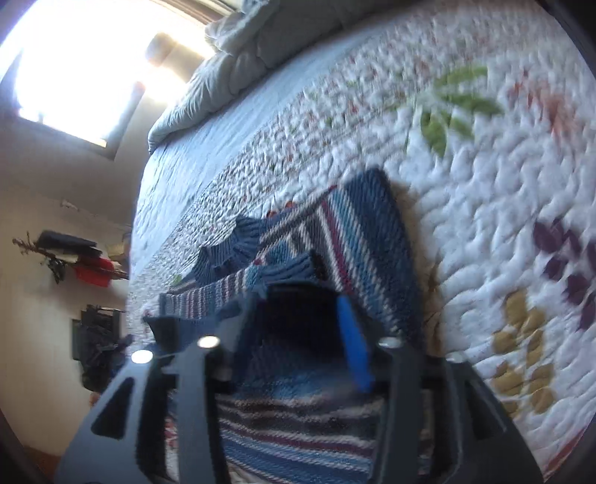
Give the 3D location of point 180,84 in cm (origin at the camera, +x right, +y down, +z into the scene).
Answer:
(-89.8, -120.3, 122.8)

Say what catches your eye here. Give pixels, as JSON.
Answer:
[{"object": "bright window", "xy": [74, 63]}]

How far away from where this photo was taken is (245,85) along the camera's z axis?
0.488 metres

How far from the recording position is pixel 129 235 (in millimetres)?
2240

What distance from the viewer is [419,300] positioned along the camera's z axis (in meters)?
0.127

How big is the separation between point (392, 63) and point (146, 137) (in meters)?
2.122

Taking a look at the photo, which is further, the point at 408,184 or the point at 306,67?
the point at 306,67

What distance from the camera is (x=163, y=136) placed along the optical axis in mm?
958

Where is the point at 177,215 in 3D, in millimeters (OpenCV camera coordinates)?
(-360, -86, 603)

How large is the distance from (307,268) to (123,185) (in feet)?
8.522

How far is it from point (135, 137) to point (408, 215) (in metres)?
2.243

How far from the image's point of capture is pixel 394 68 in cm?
18.5

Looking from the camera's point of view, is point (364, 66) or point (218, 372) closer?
point (218, 372)

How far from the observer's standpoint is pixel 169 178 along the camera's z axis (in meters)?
0.784

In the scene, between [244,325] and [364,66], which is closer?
[244,325]

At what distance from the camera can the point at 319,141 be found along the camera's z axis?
246 mm

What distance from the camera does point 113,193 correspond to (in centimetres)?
186.0

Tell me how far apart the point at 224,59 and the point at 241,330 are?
643mm
